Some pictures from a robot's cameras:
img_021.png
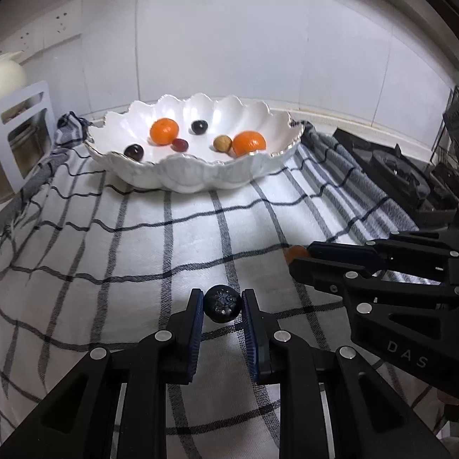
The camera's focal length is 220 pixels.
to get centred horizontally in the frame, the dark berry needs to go right.
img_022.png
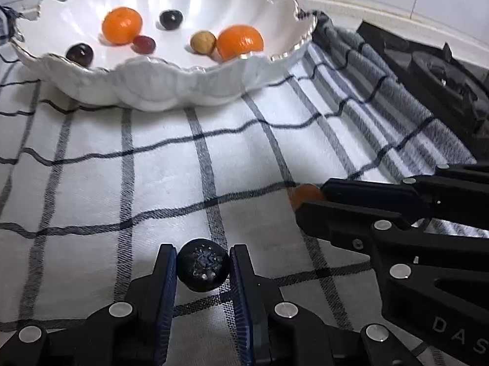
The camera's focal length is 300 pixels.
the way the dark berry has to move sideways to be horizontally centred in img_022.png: right.
